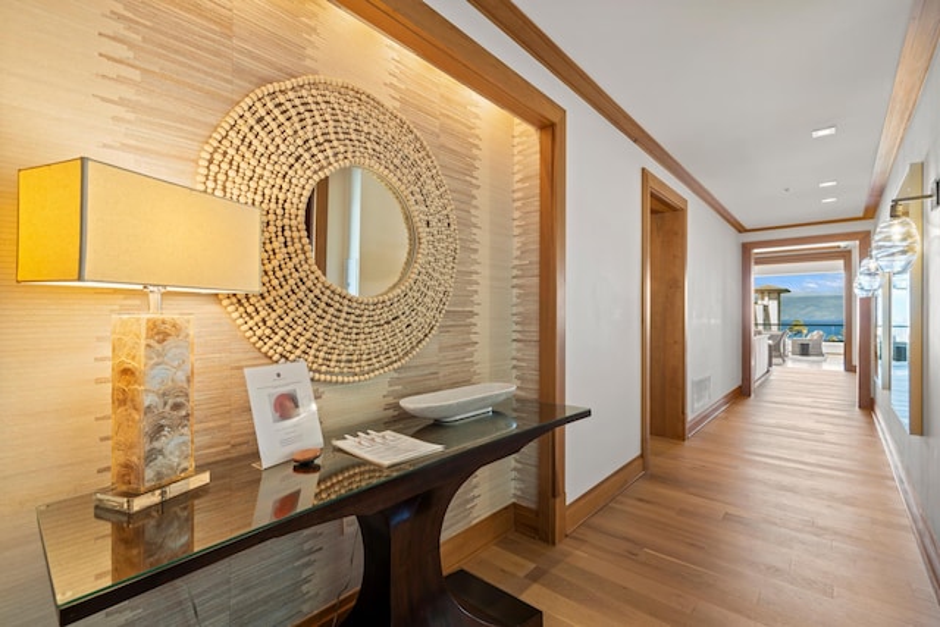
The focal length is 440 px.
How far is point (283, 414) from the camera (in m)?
1.277
